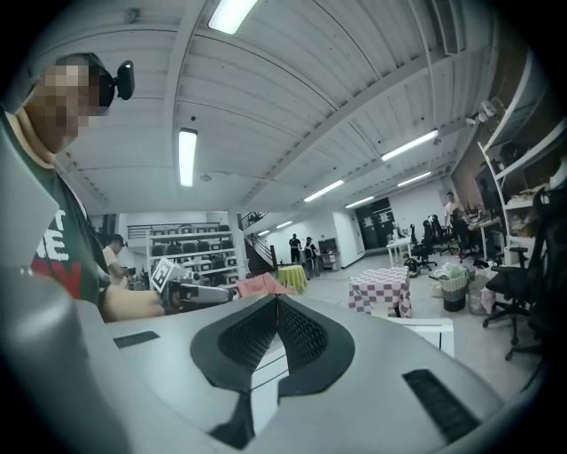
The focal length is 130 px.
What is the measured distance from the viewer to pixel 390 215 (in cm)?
490.9

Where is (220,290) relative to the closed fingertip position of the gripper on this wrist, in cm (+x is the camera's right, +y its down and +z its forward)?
(-11.1, 6.8, 12.0)

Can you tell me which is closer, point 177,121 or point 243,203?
point 177,121

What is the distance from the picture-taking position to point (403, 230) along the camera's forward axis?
4.025 metres

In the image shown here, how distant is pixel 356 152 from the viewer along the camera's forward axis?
2.503 m

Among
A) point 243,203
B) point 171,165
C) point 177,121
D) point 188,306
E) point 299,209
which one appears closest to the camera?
point 188,306

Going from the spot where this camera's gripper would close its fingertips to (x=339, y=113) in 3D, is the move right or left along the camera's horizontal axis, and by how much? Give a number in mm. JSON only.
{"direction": "right", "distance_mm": 807}

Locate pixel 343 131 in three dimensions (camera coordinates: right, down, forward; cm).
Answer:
(105.2, -164.6, 191.2)

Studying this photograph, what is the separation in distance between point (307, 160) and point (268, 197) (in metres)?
1.853

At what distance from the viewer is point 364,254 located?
562.6 centimetres

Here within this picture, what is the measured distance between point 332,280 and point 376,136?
388.2cm

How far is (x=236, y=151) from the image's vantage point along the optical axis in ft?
6.714

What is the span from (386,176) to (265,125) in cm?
449.9

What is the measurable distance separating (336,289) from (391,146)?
368.0 cm

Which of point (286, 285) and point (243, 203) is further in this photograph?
point (243, 203)

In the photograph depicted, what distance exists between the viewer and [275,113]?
1477 millimetres

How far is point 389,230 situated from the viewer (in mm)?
4940

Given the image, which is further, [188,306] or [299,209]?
[299,209]

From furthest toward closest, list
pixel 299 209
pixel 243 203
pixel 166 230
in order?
pixel 299 209
pixel 243 203
pixel 166 230

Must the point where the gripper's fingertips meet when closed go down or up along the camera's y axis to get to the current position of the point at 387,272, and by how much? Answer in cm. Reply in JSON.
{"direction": "down", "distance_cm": 54.6}

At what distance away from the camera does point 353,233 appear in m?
5.538

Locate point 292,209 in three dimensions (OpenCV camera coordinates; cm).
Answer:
(39.5, -65.3, 506.8)

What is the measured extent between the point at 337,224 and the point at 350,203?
3.780 ft

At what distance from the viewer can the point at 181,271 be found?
25.3 cm

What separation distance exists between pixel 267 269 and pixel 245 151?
467.5cm

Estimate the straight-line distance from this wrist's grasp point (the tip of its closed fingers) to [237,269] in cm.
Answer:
358.5

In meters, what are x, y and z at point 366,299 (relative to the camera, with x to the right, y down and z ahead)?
(0.954, 0.825, 1.268)
